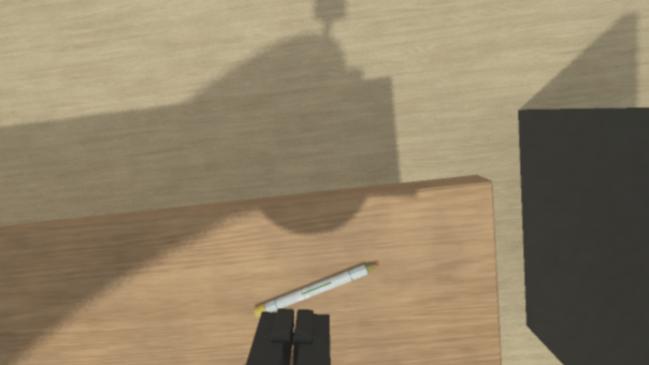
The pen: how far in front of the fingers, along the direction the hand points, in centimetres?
Approx. 10.0cm.
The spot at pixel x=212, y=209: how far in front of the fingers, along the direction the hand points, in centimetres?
Approx. 11.4cm.
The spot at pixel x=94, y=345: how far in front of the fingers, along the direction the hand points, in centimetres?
Approx. 10.7cm.
